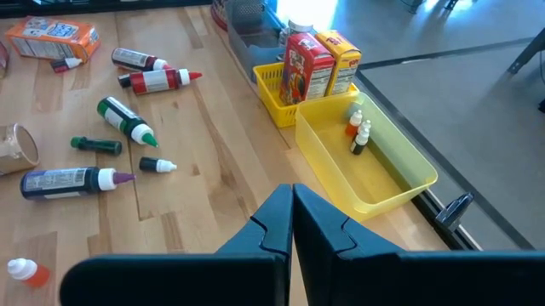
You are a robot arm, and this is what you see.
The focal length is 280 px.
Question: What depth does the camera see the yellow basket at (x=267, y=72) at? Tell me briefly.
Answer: Looks like 481mm.

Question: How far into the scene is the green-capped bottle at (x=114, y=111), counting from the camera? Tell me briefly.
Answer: 402mm, roughly.

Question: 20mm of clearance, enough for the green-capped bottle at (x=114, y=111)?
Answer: Nope

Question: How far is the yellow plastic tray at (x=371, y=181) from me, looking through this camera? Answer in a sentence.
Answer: I'd say 411mm.

